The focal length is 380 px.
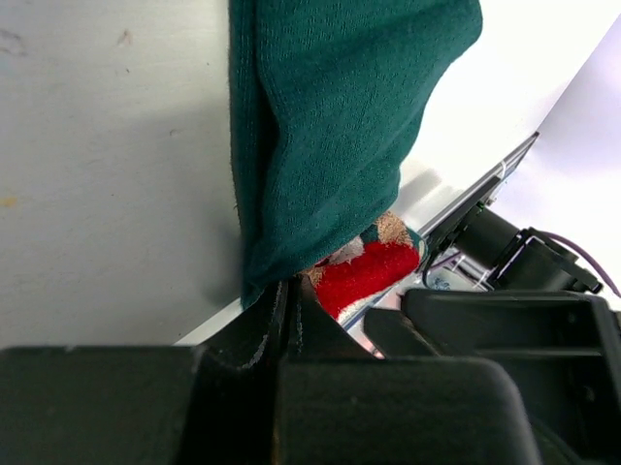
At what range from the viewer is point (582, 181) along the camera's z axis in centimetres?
62.4

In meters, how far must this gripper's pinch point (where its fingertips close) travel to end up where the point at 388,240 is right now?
0.04

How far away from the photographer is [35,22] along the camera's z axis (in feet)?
0.16

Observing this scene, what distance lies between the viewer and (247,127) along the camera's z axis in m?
0.09

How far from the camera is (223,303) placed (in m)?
0.14

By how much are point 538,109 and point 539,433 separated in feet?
1.45

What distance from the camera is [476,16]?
118mm

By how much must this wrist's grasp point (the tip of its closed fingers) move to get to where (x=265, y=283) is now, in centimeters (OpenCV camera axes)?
(-0.9, -0.1, -1.8)

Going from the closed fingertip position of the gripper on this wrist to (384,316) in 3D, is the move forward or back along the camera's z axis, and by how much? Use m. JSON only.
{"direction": "forward", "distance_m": 0.042}

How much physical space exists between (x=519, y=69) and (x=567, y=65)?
0.758ft

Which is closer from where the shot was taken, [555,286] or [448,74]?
[448,74]

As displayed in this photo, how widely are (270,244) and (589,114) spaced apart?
66.7 cm

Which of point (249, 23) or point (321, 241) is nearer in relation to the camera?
point (249, 23)

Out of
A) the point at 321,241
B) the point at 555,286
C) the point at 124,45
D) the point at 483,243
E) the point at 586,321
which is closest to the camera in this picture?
the point at 124,45

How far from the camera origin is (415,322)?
0.15m

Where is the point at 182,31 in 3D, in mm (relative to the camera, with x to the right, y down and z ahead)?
(-21, -34, 63)

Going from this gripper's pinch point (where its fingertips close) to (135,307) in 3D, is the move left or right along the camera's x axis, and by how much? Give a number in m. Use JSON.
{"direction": "left", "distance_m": 0.040}

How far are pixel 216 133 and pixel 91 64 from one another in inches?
1.20

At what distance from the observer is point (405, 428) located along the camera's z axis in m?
0.03

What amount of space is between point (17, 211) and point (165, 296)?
0.05 m

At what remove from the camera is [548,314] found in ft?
0.55

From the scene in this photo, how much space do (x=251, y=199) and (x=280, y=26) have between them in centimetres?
4.4

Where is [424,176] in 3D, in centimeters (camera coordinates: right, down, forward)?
(7.5, -3.8, 24.5)

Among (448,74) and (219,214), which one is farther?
(448,74)

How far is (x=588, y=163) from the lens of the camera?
1.991ft

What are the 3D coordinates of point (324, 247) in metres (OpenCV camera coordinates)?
(0.006, 0.005, 0.138)

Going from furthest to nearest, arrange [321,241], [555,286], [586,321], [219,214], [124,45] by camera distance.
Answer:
[555,286] > [586,321] > [321,241] > [219,214] > [124,45]
